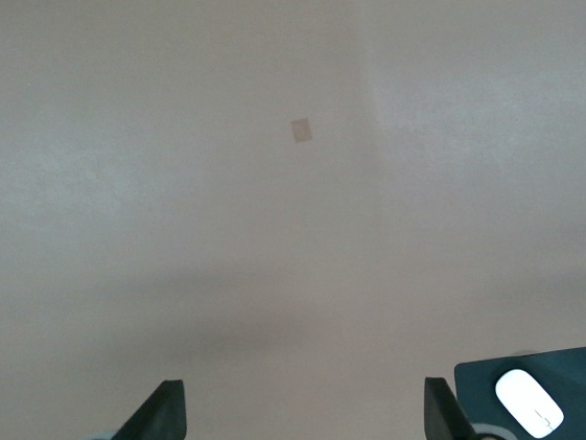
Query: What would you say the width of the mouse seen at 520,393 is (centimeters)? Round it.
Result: 6 centimeters
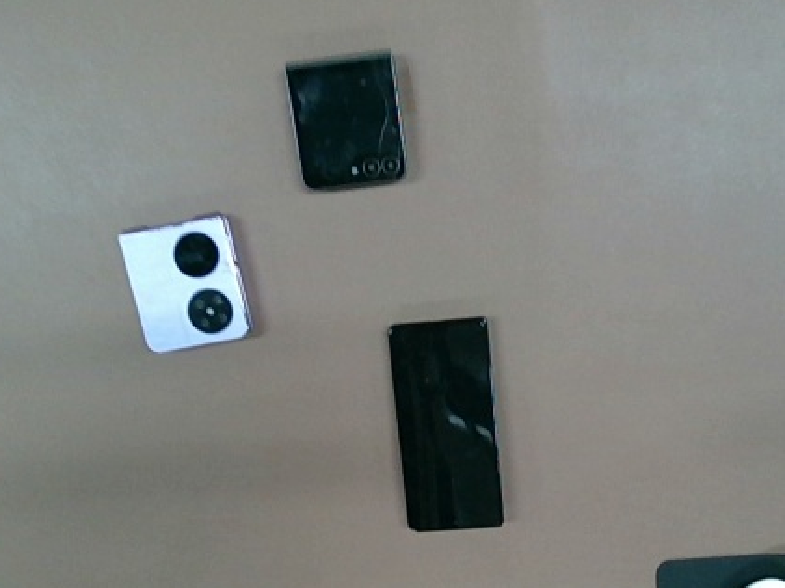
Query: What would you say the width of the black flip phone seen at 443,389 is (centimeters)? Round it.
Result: 7 centimeters
